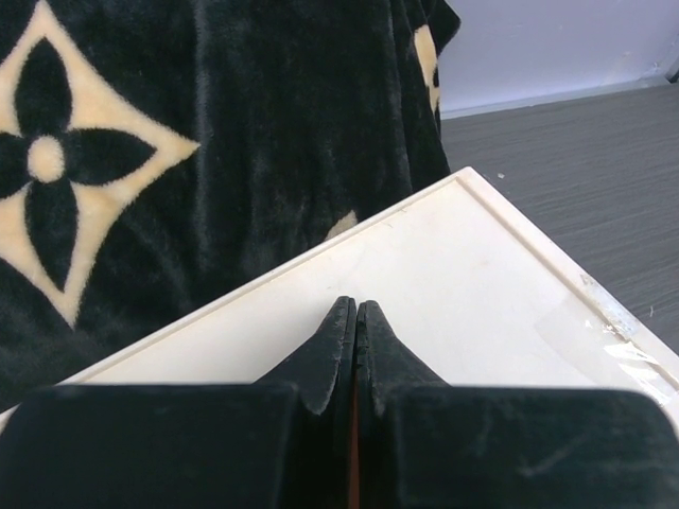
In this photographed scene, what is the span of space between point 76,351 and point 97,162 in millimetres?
115

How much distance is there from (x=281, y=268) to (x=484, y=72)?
1.634 feet

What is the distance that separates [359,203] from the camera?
30.3cm

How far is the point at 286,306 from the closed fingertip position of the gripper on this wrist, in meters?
0.025

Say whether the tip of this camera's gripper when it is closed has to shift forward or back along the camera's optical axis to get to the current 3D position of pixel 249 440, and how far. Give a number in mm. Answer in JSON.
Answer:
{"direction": "back", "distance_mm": 117}

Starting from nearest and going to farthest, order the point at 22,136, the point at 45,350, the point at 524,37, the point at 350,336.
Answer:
1. the point at 350,336
2. the point at 22,136
3. the point at 45,350
4. the point at 524,37

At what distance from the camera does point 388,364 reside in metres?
0.090

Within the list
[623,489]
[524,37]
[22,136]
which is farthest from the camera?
[524,37]

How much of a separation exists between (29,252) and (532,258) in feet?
0.834

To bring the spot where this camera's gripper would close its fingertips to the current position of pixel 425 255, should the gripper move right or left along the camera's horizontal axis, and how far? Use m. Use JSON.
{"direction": "right", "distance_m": 0.029}

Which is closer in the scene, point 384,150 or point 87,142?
point 87,142

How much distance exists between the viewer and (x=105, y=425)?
33 mm

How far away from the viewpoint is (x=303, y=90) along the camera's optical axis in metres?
0.280

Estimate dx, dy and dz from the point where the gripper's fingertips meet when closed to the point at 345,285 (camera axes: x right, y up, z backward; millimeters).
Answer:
(-2, 8, -17)

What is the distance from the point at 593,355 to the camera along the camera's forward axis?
151 millimetres

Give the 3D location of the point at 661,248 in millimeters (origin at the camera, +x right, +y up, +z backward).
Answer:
(350, 6, -479)

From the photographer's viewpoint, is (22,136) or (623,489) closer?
(623,489)

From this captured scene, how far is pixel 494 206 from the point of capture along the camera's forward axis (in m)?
0.182

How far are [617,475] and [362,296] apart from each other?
0.135m

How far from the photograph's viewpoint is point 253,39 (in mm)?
272

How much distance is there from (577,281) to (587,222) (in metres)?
0.374

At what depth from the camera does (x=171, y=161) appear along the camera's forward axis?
26.5cm

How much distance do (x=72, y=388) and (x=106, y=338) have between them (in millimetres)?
281

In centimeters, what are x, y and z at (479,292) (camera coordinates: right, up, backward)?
(5.1, -1.4, -16.4)

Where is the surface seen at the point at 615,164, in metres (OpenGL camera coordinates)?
(0.340, 0.110, -0.547)

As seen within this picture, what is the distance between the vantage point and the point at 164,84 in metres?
0.263

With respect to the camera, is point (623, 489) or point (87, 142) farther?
point (87, 142)
